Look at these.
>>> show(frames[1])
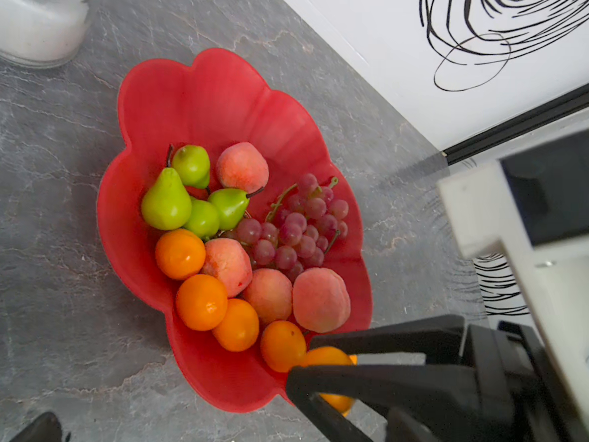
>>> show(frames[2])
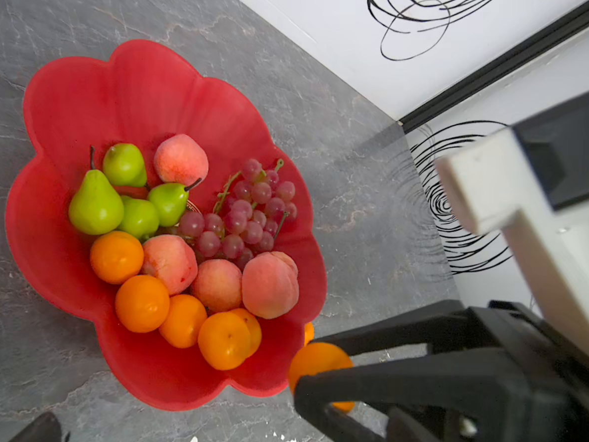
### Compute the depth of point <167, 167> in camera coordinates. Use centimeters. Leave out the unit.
24.2

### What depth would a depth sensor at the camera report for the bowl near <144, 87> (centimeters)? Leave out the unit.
24.8

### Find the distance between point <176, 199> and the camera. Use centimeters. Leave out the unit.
23.5

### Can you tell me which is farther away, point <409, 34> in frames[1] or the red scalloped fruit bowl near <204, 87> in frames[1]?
point <409, 34> in frames[1]

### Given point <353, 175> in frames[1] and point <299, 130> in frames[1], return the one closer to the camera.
point <299, 130> in frames[1]

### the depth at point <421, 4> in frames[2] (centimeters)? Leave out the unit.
65.2

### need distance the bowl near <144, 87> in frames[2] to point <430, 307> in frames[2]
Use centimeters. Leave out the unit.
24.0

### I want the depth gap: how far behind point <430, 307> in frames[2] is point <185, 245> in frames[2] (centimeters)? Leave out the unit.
4.0

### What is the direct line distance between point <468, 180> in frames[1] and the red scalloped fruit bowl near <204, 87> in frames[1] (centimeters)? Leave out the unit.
19.4

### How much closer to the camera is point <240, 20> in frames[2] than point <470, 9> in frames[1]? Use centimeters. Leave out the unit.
14.3

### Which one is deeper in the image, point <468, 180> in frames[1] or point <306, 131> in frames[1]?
point <306, 131> in frames[1]

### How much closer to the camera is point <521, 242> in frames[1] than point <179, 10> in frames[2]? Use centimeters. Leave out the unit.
24.2

